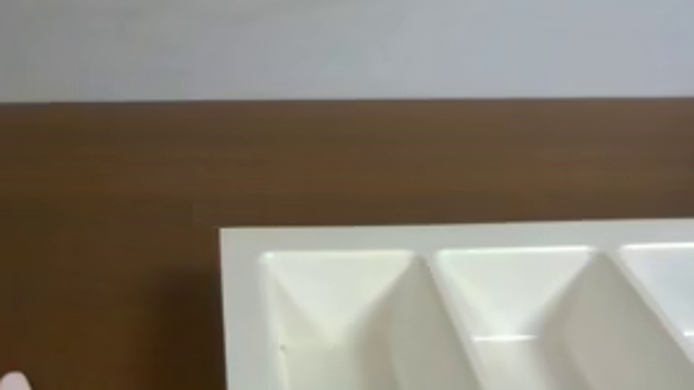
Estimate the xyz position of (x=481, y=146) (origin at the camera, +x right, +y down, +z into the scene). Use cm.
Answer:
(9.1, -3.4, 57.0)

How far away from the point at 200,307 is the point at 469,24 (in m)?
0.341

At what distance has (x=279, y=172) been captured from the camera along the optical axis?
512 millimetres

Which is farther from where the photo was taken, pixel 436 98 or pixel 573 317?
pixel 436 98

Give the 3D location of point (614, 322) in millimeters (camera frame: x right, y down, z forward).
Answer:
(114, 56, 361)

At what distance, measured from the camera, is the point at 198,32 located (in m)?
0.582

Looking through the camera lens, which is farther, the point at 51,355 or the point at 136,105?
the point at 136,105

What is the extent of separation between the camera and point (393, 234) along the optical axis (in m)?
0.371

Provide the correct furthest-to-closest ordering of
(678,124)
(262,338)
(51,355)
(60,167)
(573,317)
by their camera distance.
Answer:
(678,124), (60,167), (573,317), (51,355), (262,338)

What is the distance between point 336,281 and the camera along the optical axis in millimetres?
359

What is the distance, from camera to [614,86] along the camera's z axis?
66.1 centimetres

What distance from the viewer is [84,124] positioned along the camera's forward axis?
0.554 meters

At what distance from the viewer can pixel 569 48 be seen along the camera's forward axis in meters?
0.640

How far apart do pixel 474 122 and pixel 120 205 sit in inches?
10.93

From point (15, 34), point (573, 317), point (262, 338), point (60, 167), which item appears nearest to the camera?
point (262, 338)

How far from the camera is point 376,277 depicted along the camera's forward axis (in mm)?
362

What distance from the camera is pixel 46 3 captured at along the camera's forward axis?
550mm

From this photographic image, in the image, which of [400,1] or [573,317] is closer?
[573,317]

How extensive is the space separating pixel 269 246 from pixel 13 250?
0.163 meters

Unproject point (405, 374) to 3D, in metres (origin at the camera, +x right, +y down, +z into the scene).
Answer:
(0.024, 0.080, 0.352)

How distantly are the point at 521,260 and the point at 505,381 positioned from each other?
0.181ft

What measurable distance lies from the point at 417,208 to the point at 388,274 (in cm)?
12.8

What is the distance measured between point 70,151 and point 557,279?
1.077ft
